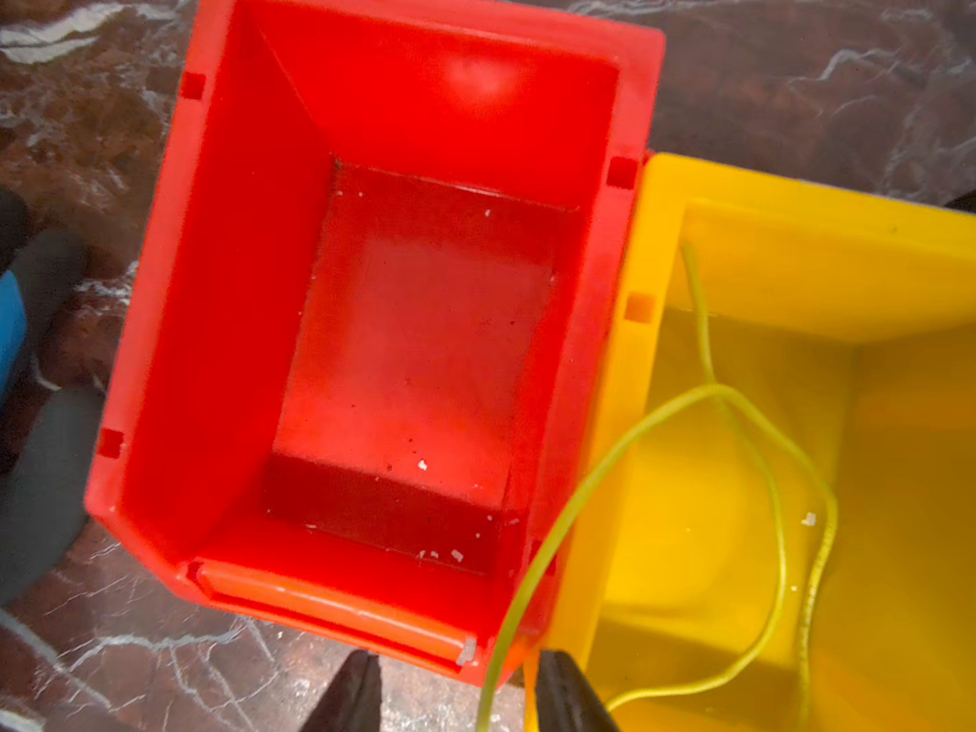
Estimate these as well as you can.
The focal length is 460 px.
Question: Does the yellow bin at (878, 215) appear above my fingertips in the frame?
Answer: Yep

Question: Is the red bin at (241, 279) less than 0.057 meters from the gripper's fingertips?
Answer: Nope

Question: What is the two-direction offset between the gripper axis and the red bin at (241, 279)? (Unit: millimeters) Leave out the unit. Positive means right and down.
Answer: -71, -56

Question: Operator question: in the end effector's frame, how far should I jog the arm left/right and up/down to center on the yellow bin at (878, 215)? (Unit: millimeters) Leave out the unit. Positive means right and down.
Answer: 96, -77

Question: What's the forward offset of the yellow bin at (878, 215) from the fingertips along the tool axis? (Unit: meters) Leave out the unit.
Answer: 0.051

